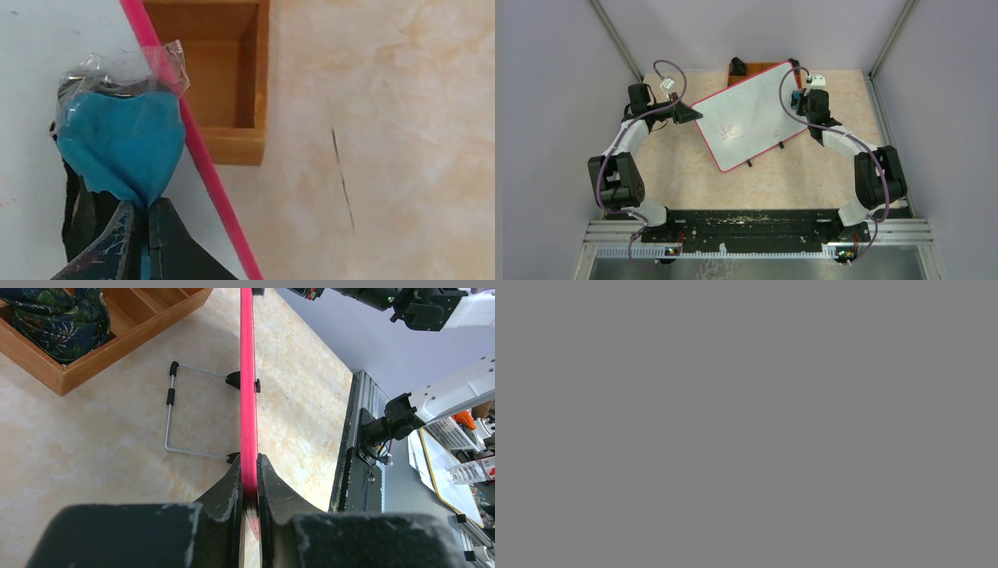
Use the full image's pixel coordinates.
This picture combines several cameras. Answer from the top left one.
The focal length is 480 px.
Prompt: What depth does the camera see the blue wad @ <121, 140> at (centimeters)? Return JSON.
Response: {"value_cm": 13}

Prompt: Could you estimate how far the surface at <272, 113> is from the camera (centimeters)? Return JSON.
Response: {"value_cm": 32}

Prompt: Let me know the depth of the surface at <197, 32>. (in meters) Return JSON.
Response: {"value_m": 0.32}

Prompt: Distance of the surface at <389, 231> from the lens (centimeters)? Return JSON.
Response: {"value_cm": 30}

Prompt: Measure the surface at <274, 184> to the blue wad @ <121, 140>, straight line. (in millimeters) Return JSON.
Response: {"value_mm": 185}

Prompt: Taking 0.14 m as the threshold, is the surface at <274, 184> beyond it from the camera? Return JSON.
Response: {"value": true}

